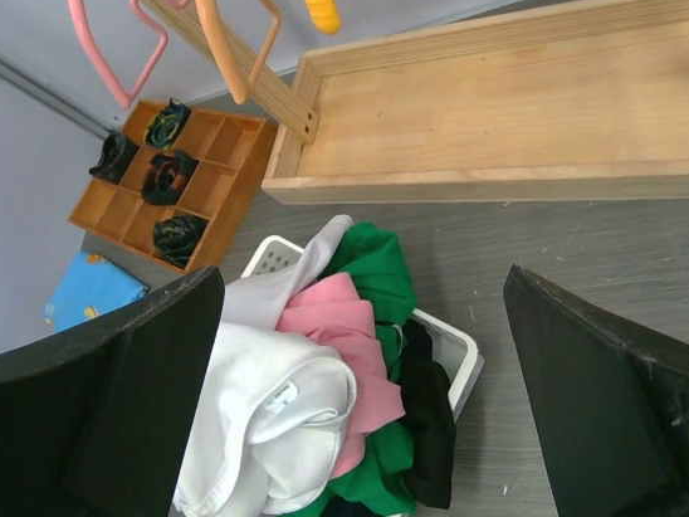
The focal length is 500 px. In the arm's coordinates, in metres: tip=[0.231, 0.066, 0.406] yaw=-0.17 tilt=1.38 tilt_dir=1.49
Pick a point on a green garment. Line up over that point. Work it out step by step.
Green garment: pixel (369, 253)
Where the gripper would land: (545, 413)
Gap right in the picture ~ -0.133 m
Gap up in the picture ~ 0.149 m
Picture right, in the arm's axes = (cos(yaw), sin(yaw)) = (cos(-0.17), sin(-0.17)) = (0.986, -0.169)
Picture up, in the arm's axes = (-sin(yaw), cos(yaw)) = (0.169, 0.986)
Move = gap right * picture right + gap up * picture up = -0.133 * (0.986, -0.169) + 0.149 * (0.169, 0.986) = (-0.106, 0.169) m
Target = tip + move = (0.231, 0.066) + (-0.106, 0.169) = (0.125, 0.235) m
Distance to move = sqrt((-0.106)**2 + 0.169**2) = 0.199 m
Lined up before moving (within 0.02 m)? 0.199 >= 0.02, so no
